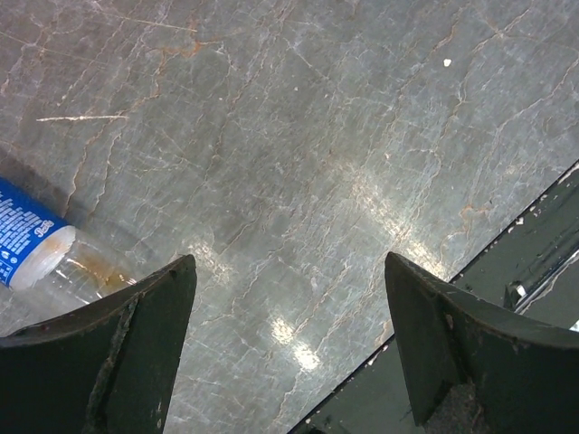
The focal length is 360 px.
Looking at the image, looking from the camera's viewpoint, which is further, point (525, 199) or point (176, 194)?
point (525, 199)

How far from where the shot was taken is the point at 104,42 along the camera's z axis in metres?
0.28

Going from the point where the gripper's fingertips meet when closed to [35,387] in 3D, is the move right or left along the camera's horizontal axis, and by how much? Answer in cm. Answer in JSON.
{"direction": "left", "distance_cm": 4.0}

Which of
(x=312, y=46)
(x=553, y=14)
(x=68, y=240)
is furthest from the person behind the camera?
(x=553, y=14)

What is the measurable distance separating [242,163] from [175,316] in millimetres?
190

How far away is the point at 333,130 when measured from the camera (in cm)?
30.1

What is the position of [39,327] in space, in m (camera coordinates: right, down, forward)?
(-0.057, 0.024, 0.078)

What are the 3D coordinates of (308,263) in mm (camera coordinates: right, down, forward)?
(12, 39, 305)

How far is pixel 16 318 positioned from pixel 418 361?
0.32m

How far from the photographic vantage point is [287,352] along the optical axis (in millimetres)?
307

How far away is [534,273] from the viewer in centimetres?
32.7

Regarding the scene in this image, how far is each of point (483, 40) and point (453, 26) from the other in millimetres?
30

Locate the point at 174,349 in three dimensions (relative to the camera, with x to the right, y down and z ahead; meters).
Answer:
(-0.042, 0.045, 0.121)

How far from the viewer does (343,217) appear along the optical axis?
0.31 metres

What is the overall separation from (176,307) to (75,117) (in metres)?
0.23

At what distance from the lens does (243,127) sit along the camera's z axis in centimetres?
29.3

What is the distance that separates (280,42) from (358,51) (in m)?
0.07

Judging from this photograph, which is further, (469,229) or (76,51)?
(469,229)

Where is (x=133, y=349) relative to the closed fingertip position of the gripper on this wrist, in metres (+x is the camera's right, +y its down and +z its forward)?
(-0.040, 0.014, -0.058)

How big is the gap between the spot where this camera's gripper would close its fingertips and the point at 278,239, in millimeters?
152

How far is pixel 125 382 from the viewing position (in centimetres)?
8.7

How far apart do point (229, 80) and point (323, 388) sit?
276 mm

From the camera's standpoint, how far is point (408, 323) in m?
0.12

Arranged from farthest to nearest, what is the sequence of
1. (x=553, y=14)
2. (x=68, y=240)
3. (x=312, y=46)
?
(x=553, y=14) → (x=312, y=46) → (x=68, y=240)

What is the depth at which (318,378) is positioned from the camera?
31.1 centimetres

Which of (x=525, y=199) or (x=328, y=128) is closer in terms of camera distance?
(x=328, y=128)

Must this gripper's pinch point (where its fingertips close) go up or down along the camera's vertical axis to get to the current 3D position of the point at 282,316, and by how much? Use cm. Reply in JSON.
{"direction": "down", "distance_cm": 6.5}
